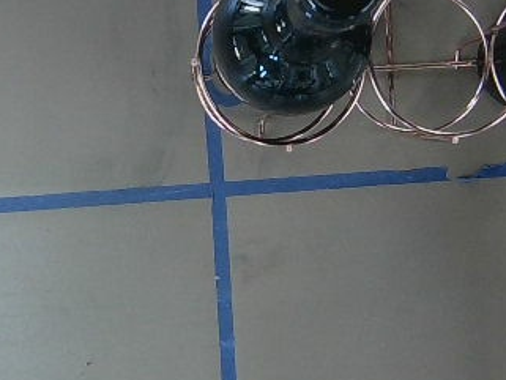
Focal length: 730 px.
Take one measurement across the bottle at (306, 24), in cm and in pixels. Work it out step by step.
Real size ≈ 7.0 cm
Edge pixels: (218, 6), (370, 37)
Size in pixels = √((370 − 218)² + (37 − 6)²) = 155 px
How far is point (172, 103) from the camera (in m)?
0.477
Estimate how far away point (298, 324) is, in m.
0.485
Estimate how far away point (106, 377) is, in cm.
48.3
